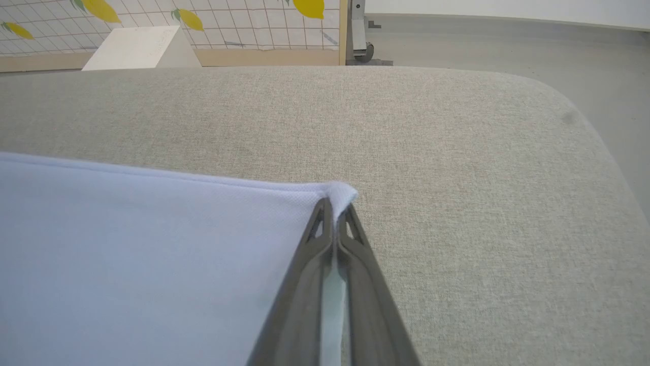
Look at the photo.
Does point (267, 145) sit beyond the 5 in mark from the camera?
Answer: yes
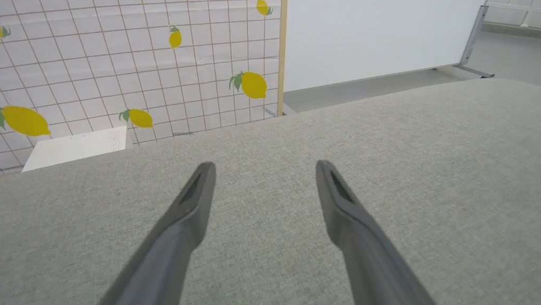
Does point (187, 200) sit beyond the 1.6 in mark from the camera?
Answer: yes
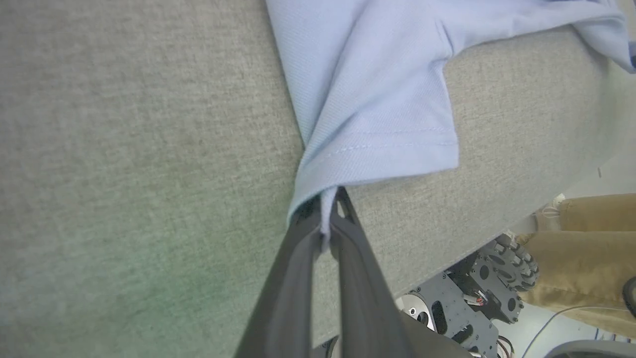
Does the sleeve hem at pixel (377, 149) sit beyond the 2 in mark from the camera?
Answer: yes
